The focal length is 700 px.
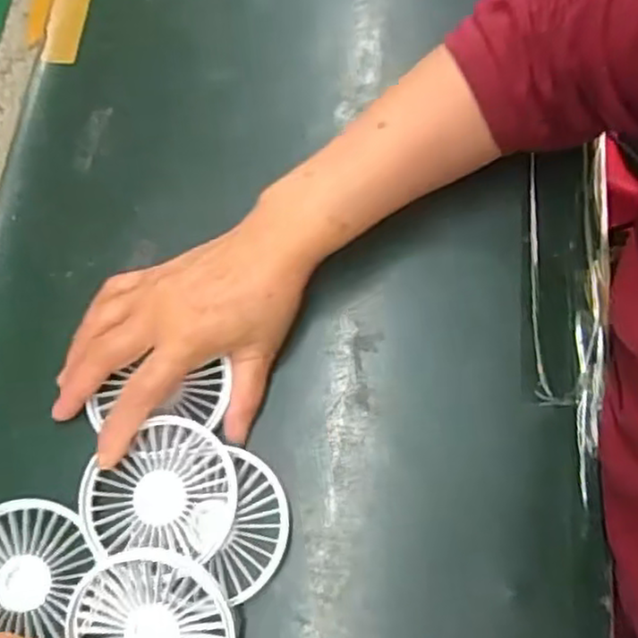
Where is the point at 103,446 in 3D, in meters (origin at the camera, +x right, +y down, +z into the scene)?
(-0.118, 0.070, 0.383)

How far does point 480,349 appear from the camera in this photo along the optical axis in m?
0.428

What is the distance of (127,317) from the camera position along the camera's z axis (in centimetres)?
40.3

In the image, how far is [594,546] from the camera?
0.376 metres

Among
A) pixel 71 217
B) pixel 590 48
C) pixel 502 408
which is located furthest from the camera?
pixel 71 217

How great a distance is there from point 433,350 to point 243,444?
0.129 m

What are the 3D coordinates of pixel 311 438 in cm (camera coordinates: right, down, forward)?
(-0.4, 7.0, 41.2)

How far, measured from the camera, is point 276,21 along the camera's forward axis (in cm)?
52.5

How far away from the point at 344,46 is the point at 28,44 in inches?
8.96

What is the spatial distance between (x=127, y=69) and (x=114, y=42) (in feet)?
0.083

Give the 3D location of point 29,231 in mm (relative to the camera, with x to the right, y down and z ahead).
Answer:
(-187, -56, 464)

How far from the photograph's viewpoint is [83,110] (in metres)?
0.504

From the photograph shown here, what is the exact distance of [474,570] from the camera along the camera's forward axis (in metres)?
0.377

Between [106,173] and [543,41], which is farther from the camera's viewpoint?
[106,173]

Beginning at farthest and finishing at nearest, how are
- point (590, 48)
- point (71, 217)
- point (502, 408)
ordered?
1. point (71, 217)
2. point (502, 408)
3. point (590, 48)

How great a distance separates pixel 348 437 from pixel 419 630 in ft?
0.372

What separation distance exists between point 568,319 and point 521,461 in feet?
0.312

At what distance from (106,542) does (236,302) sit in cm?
15.0

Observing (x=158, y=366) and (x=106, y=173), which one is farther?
(x=106, y=173)

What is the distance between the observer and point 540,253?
44.7cm

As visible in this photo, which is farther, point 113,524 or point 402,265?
point 402,265

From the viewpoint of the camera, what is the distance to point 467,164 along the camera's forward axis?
17.16 inches

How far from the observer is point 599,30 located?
13.77 inches
